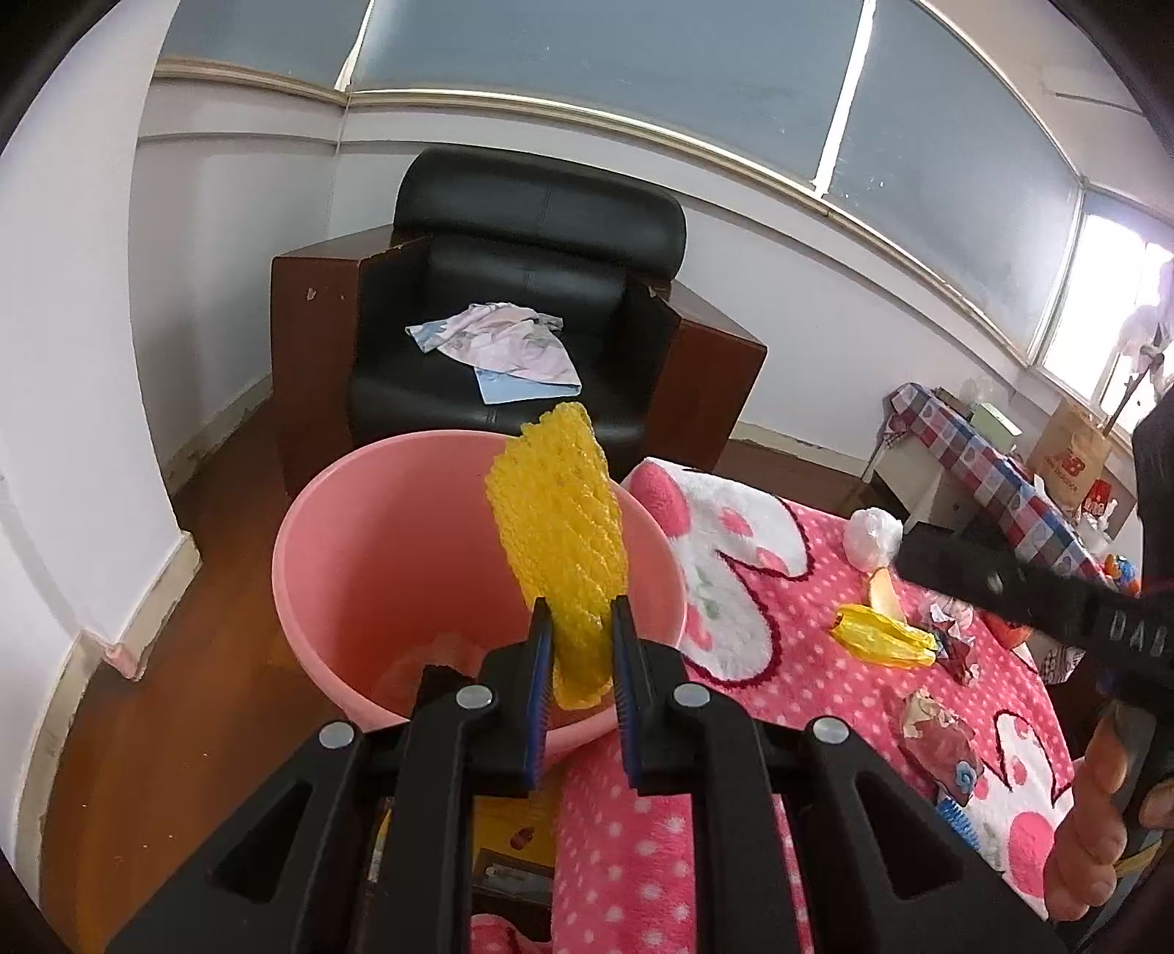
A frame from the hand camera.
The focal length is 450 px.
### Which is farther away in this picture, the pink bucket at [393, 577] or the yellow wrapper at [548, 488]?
the pink bucket

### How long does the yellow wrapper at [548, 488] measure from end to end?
roughly 7.8 centimetres

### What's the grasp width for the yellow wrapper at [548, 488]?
roughly 3.1 centimetres

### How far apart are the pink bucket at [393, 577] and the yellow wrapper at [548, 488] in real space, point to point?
roughly 24.0 centimetres

